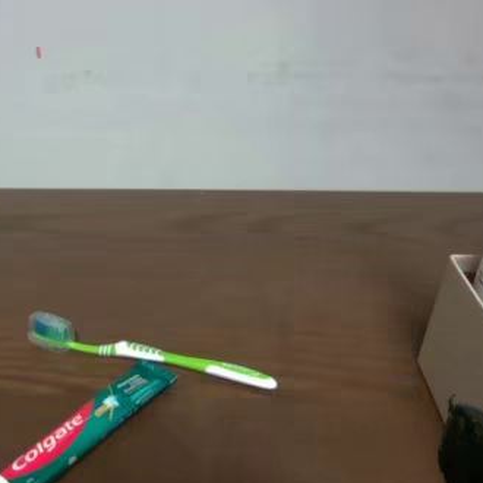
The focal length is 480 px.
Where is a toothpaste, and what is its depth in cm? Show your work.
Location: (35, 469)
Endpoints: (55, 429), (78, 457)
Apparent size = √((78 − 55)² + (457 − 429)²) = 36 px
Real size ≈ 2.1 cm
Distance from the camera = focal length × real size ÷ apparent size = 480 × 2.1 ÷ 36 = 28.0 cm
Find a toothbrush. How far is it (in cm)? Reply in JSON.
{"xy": [49, 328], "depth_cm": 35.7}
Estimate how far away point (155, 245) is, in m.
0.501
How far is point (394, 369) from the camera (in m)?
0.344
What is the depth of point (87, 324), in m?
0.390
